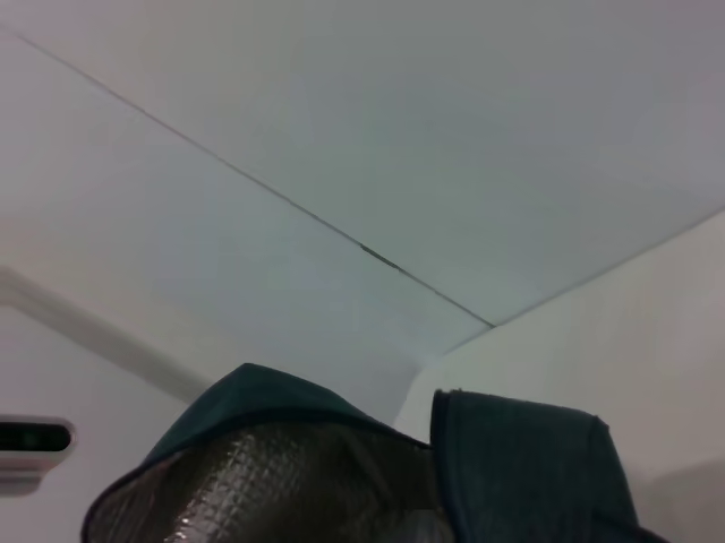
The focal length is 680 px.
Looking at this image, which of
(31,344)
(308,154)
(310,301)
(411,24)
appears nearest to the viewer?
(411,24)

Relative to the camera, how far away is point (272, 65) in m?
0.485

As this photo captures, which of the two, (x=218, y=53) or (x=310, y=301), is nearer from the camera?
(x=218, y=53)

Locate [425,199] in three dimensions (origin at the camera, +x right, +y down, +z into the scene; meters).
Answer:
(0.044, -0.059, 0.548)

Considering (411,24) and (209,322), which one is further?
(209,322)

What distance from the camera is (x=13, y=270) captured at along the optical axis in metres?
1.133

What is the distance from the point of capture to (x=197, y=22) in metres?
0.476

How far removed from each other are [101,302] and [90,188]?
37.2cm

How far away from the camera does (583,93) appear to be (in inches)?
16.34

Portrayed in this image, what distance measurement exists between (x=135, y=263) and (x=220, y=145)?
350 millimetres

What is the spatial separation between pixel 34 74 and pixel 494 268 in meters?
0.437

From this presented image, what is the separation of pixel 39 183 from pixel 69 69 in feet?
0.845

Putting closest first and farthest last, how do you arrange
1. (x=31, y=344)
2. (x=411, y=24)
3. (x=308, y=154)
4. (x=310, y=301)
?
(x=411, y=24)
(x=308, y=154)
(x=310, y=301)
(x=31, y=344)

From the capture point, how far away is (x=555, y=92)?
1.383 ft

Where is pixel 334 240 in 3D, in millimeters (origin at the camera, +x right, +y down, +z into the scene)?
(-33, -31, 643)

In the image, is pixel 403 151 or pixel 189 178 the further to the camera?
pixel 189 178

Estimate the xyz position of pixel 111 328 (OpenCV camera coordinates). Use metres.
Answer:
(-0.439, 0.094, 1.172)

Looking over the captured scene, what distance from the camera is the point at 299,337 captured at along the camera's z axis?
34.02 inches

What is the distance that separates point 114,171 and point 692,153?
1.741 feet

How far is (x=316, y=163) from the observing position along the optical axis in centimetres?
55.8

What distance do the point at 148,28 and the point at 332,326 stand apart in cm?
39.6

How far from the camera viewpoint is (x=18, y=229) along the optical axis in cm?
95.1

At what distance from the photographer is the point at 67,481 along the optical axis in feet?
4.000
